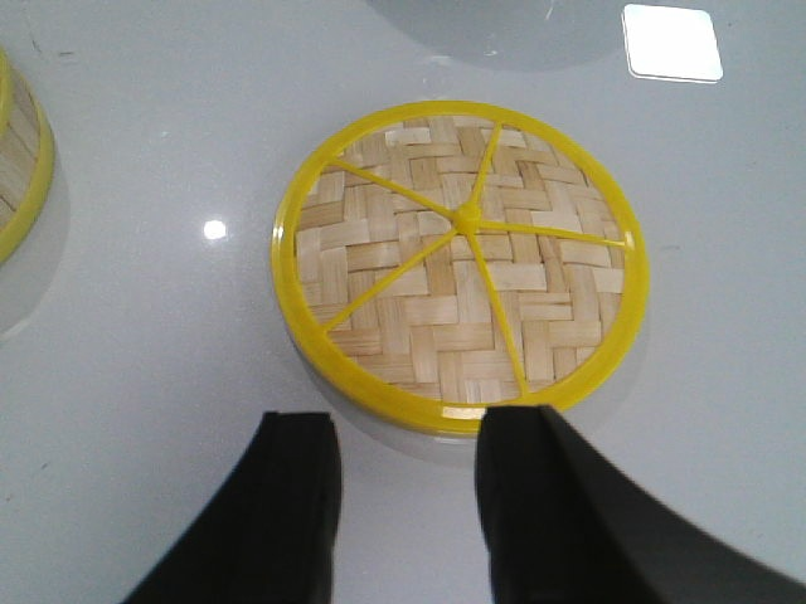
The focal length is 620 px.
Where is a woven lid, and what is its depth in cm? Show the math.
Pixel: (460, 263)
Edge pixels: (284, 311), (631, 215)
Size in the image = √((631 - 284)² + (311 - 215)²) = 360 px
Physical size ≈ 21.8 cm
Distance = focal length · physical size / size in the image = 620 · 21.8 / 360 = 37.5 cm
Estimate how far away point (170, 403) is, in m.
0.335
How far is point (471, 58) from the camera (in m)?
0.461
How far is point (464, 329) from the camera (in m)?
0.332
